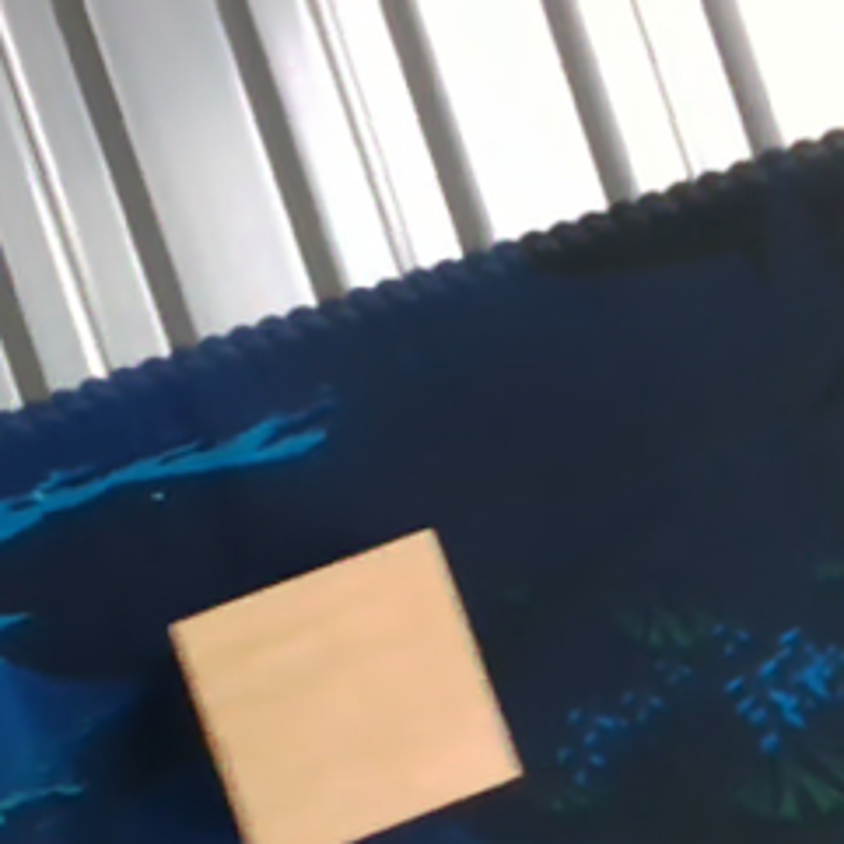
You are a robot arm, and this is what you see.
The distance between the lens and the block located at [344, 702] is 34.8 cm.
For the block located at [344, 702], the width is 6.3 cm.
